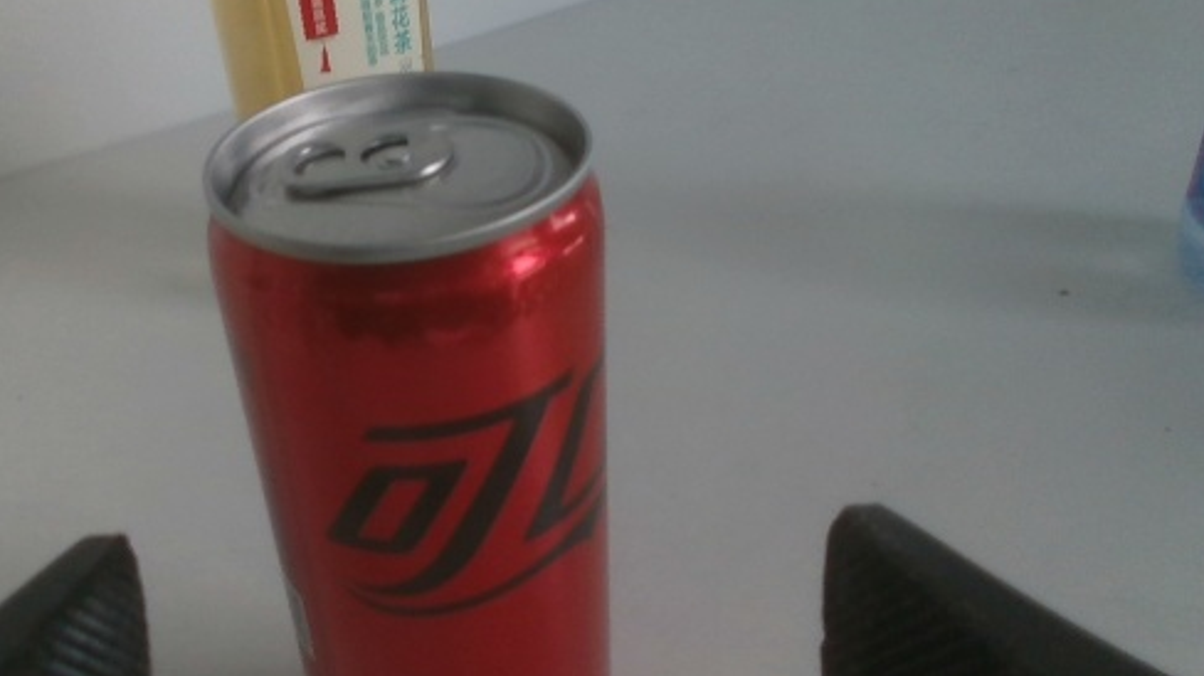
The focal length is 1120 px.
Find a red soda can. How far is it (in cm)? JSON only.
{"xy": [408, 203], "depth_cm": 14.6}
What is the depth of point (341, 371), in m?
0.143
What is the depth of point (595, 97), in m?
0.534
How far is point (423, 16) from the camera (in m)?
0.356
